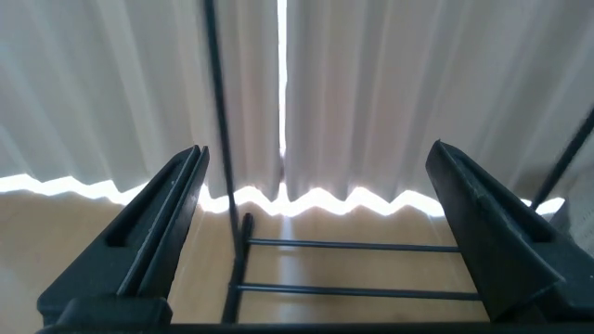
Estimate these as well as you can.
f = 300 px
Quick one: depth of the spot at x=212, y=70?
Around 52.7 centimeters.
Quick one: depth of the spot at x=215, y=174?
Around 103.8 centimeters.
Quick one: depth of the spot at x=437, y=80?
Around 81.7 centimeters.
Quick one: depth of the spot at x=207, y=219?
Around 102.1 centimeters.
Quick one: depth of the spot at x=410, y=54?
Around 77.1 centimeters.
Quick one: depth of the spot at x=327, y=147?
Around 96.4 centimeters.
